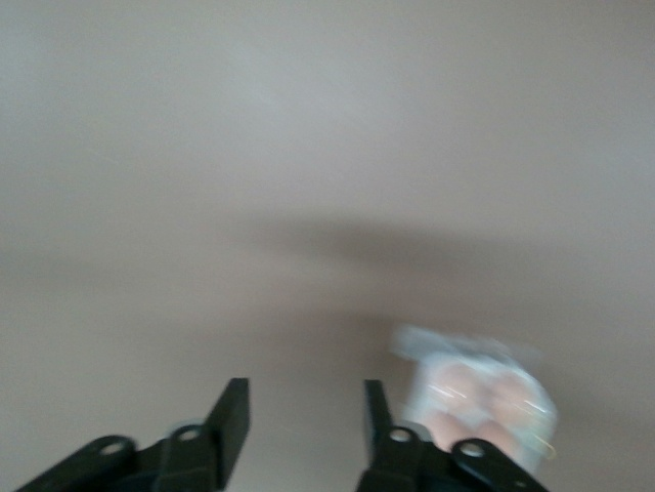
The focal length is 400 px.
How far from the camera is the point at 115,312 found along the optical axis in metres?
0.38

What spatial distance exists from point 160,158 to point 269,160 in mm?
97

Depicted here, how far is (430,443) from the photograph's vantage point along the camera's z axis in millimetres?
127

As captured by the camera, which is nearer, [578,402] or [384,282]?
[384,282]

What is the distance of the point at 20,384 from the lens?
15.72 inches

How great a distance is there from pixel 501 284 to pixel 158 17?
376 mm

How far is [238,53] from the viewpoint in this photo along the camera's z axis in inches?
12.85

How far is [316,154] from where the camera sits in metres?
0.34

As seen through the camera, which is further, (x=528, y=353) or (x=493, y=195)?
(x=528, y=353)

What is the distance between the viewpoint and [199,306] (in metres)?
0.38

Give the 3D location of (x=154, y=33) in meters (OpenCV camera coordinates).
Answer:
(-0.146, -0.179, 0.324)

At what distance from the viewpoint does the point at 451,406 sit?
1.162 ft

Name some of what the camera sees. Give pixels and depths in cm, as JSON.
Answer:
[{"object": "blurred carton", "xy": [477, 392], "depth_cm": 34.8}]

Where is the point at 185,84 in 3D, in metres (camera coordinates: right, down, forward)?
(-0.122, -0.140, 0.332)

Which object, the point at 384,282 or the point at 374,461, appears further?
the point at 384,282

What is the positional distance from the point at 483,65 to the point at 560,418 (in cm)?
34.5

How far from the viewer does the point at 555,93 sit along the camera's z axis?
0.33 metres
